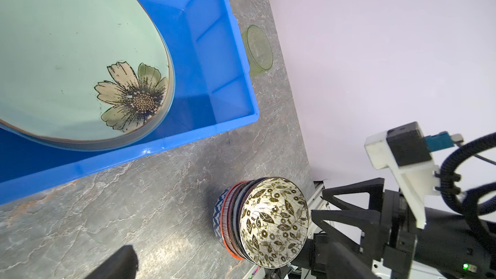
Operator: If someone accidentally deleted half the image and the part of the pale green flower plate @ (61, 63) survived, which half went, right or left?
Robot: right
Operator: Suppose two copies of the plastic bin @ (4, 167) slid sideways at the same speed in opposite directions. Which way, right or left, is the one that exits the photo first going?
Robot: left
